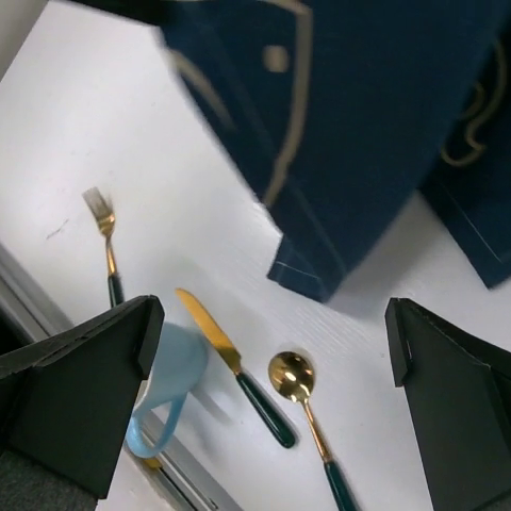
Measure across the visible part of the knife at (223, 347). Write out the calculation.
Real size ~ 19.0 cm
Edges: (183, 289), (291, 445)
Size in pixels = sqrt((291 - 183)**2 + (445 - 289)**2) = 190 px
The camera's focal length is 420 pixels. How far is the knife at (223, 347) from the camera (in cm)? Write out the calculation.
Distance = focal length * real size / size in pixels = 420 * 19.0 / 190 = 42.0 cm
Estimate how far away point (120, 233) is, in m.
0.49
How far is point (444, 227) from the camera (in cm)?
36.3
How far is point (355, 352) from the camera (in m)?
0.37
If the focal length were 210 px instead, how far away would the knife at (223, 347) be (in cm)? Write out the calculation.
Distance = focal length * real size / size in pixels = 210 * 19.0 / 190 = 21.0 cm
